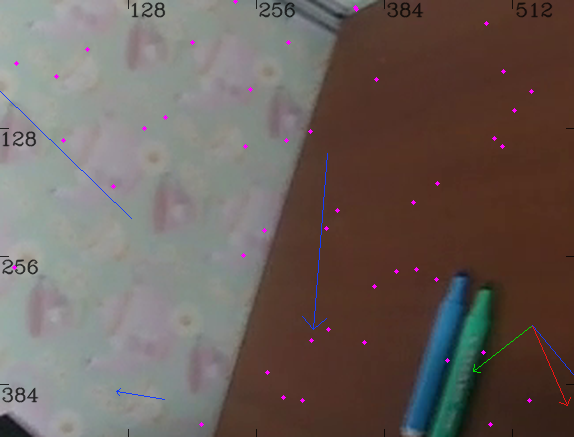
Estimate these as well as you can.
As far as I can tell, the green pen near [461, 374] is 47.2 centimetres from the camera.
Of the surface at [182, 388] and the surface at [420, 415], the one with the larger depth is the surface at [182, 388].
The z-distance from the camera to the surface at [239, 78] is 90.1 centimetres.
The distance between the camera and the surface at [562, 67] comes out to 51.2 centimetres.
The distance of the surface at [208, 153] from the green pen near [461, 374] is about 48.8 centimetres.
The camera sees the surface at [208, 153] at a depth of 87.8 centimetres.
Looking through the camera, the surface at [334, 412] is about 60.0 centimetres away.
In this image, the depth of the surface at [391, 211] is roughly 64.3 centimetres.
